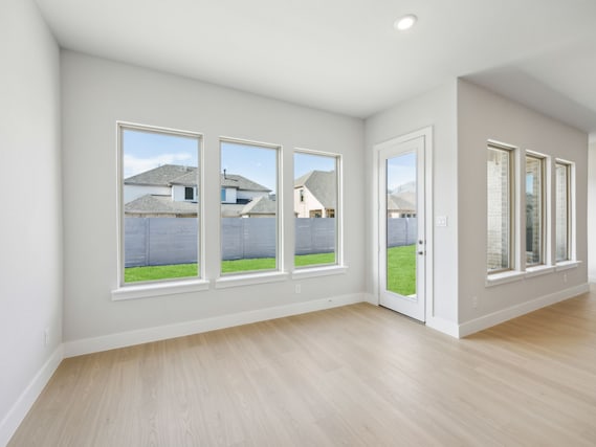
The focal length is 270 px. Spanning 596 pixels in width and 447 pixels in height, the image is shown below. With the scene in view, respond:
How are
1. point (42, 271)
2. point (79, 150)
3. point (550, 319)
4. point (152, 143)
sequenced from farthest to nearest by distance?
point (550, 319)
point (152, 143)
point (79, 150)
point (42, 271)

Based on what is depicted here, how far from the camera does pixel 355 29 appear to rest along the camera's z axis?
2255 mm

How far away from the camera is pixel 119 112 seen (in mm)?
2649

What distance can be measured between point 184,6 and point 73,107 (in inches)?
56.9

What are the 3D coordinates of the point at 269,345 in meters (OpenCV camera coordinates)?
(-0.29, 1.26, 2.75)

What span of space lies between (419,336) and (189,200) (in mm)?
3049

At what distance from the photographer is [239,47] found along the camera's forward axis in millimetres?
2464

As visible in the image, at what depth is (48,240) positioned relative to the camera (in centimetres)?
213

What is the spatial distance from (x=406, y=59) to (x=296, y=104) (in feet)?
4.89

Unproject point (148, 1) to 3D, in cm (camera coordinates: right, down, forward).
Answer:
(-110, -163, 193)

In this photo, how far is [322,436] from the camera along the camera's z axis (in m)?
1.61

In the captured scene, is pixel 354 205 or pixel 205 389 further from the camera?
pixel 354 205

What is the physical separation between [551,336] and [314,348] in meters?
2.63

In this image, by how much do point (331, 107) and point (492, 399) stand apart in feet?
11.7

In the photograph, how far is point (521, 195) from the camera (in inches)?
145

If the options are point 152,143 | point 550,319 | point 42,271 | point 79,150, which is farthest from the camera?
point 550,319

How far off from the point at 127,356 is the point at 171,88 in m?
2.77

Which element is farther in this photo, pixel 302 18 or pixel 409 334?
pixel 409 334

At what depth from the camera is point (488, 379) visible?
2.19 meters

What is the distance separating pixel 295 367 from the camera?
236 centimetres

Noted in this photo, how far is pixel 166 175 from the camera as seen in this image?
119 inches

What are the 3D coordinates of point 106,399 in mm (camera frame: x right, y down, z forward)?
(-1387, 1271, 1902)

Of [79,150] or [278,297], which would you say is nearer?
[79,150]
